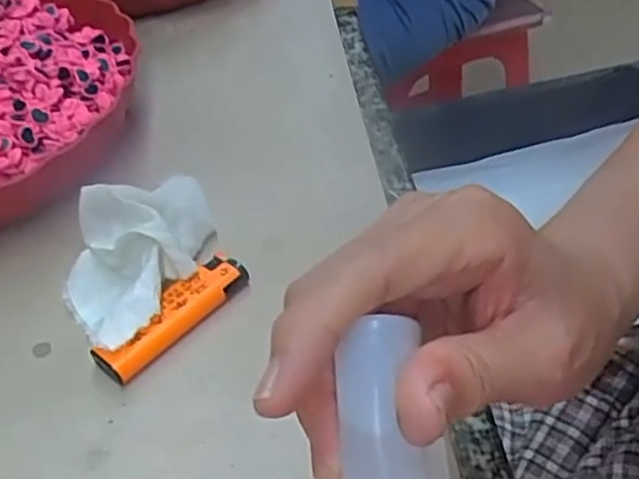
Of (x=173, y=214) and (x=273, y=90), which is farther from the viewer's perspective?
(x=273, y=90)

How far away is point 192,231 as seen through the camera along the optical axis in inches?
14.54

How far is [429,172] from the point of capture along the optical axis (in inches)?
29.32

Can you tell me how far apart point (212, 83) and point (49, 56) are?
0.345ft

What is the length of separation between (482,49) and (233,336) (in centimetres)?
95.2

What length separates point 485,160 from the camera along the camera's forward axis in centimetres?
75.3

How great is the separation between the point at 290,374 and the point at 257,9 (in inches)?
17.00

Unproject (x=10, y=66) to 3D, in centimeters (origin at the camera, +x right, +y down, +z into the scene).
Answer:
(-18.5, -10.4, 42.1)

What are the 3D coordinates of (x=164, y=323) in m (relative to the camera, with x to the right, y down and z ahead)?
(-0.072, 0.039, 0.328)

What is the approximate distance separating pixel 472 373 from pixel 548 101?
1.969 feet

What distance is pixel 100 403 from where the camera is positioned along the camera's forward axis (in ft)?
1.04

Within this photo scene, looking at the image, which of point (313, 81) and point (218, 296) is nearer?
point (218, 296)

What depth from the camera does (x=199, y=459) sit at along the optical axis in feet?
0.96

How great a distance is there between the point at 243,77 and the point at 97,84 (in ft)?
0.32

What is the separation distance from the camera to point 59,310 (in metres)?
0.35

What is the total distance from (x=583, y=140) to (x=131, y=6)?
1.594 ft

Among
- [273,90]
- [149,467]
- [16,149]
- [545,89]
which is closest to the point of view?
[149,467]

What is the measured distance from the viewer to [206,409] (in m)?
0.31

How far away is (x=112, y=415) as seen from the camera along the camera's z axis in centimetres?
31.1

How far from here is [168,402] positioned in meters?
0.31

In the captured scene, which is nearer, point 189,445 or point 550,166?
point 189,445

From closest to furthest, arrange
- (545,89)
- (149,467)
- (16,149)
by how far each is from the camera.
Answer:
(149,467) → (16,149) → (545,89)

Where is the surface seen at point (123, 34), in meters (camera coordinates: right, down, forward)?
(-0.130, -0.135, 0.467)
